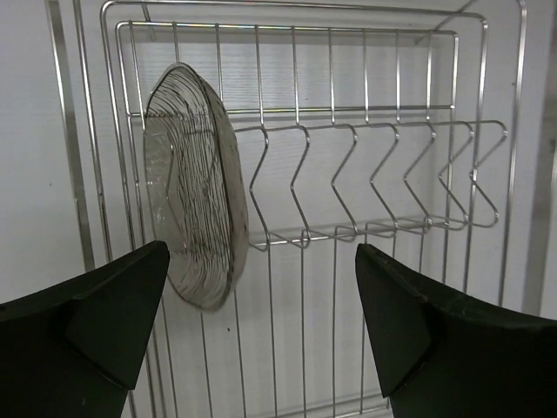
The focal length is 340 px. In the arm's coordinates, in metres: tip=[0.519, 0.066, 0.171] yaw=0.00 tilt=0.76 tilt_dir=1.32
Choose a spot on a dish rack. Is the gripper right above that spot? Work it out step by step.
Dish rack: pixel (374, 117)
Spot straight below the gripper: (248, 236)
Offset right in the picture ~ 0.138 m
Offset up in the picture ~ 0.079 m
Picture right, in the arm's axes = (cos(yaw), sin(yaw)) = (cos(0.00), sin(0.00)) = (1.000, 0.000)
Picture up, in the arm's axes = (-sin(yaw), cos(yaw)) = (0.000, 1.000)
Move = offset right * picture right + offset up * picture up = 0.138 * (1.000, 0.000) + 0.079 * (0.000, 1.000) = (0.138, 0.079) m
Goal = tip + move = (0.519, 0.066) + (0.138, 0.079) = (0.657, 0.145) m
Length of the move = sqrt(0.138**2 + 0.079**2) = 0.159 m
Lined up (within 0.02 m)? 0.159 >= 0.02, so no
